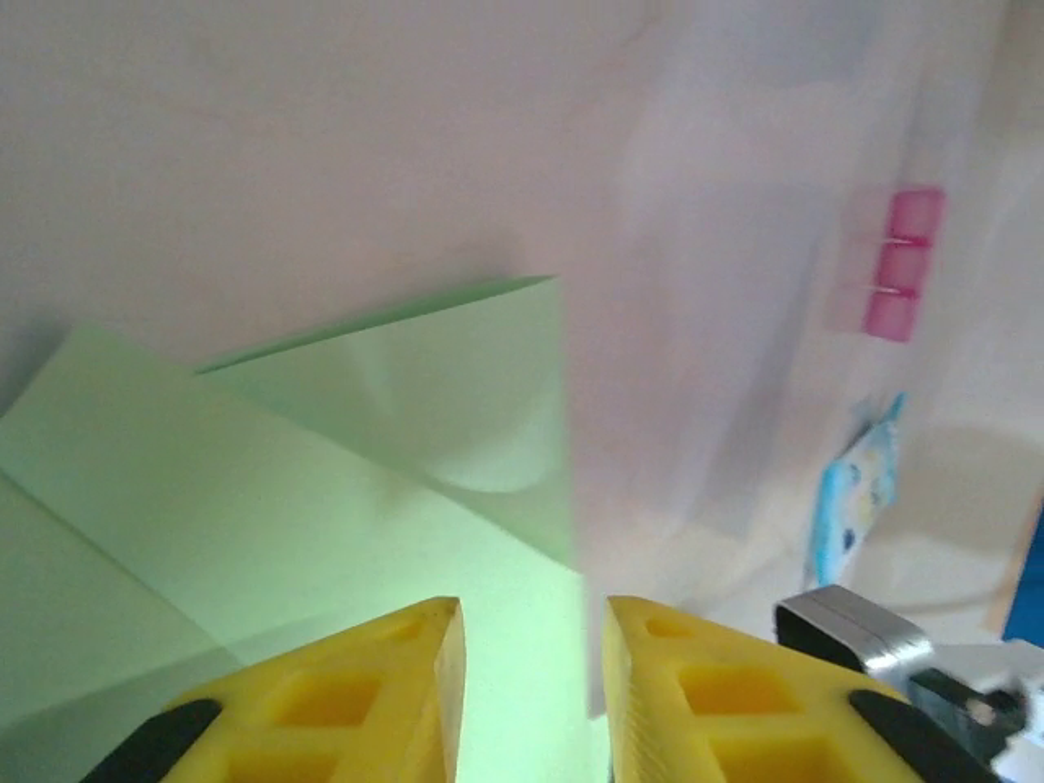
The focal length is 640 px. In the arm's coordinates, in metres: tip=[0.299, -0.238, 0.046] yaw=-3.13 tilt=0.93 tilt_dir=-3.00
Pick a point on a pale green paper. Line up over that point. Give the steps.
Pale green paper: at (444, 392)
Spot straight below the gripper: (396, 560)
Error right in the image ≈ 0.013 m
Error up in the image ≈ 0.028 m
Image right, in the arm's axes = (cos(yaw), sin(yaw)) = (cos(-3.13), sin(-3.13)) = (-1.000, -0.012)
Image up, in the arm's axes = (-sin(yaw), cos(yaw)) = (0.012, -1.000)
Move = error right × image right + error up × image up = 0.013 × (-1.000, -0.012) + 0.028 × (0.012, -1.000) = (-0.013, -0.028) m
Goal = tip + move = (0.299, -0.238) + (-0.013, -0.028) = (0.286, -0.266) m
Distance to move = √((-0.013)² + (-0.028)²) = 0.031 m
Already lined up (within 0.02 m)? 0.031 ≥ 0.02, so no
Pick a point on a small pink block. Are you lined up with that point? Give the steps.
Small pink block: at (889, 318)
Spot straight below the gripper: (396, 560)
Error right in the image ≈ 0.363 m
Error up in the image ≈ -0.026 m (measured in the arm's xy plane; from this camera angle, the point appears above the landing spot)
Image right, in the arm's axes = (cos(yaw), sin(yaw)) = (cos(-3.13), sin(-3.13)) = (-1.000, -0.012)
Image up, in the arm's axes = (-sin(yaw), cos(yaw)) = (0.012, -1.000)
Move = error right × image right + error up × image up = 0.363 × (-1.000, -0.012) + (-0.026) × (0.012, -1.000) = (-0.363, 0.022) m
Goal = tip + move = (0.299, -0.238) + (-0.363, 0.022) = (-0.064, -0.216) m
Distance to move = √((-0.363)² + 0.022²) = 0.364 m
Lined up (within 0.02 m)? 0.364 ≥ 0.02, so no
